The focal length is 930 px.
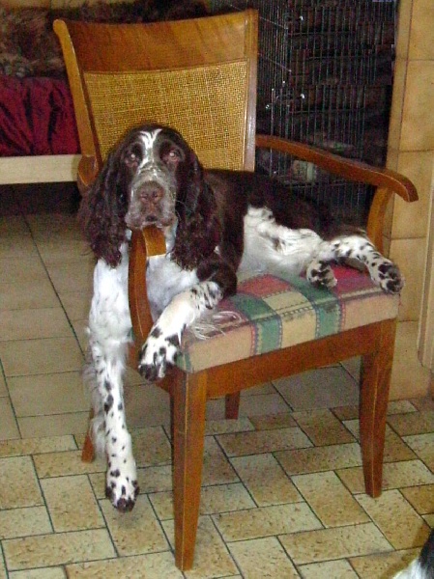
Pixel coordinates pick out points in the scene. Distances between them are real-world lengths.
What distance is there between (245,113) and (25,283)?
5.42 feet

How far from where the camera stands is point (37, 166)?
447cm

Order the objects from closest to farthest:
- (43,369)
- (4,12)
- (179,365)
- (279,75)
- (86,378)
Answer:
(179,365) → (86,378) → (43,369) → (279,75) → (4,12)

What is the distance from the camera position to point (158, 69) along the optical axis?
8.26ft

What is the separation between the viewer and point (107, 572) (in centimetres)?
211

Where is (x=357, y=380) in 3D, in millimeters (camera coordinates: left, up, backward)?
(-472, -308, -3119)

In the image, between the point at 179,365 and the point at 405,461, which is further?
the point at 405,461

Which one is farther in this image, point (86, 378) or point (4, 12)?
point (4, 12)

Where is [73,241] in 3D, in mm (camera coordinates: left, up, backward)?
(696, 233, -4504)

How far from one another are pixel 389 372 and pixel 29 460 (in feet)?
3.34

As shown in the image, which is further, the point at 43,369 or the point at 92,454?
the point at 43,369

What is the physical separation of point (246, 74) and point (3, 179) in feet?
7.15

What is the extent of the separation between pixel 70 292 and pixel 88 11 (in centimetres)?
210

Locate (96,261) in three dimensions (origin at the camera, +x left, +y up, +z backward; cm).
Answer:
(30, 7, -226)

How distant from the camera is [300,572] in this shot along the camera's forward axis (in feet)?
7.00

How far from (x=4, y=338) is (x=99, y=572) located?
1446mm

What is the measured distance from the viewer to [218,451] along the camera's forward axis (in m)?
2.65

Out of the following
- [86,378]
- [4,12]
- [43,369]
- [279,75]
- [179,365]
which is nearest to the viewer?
[179,365]

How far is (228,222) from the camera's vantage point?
2.49 metres

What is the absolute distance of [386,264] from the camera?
230 centimetres

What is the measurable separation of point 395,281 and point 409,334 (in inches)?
26.7

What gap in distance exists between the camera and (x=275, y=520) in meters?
2.33

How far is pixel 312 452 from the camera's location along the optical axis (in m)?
2.65
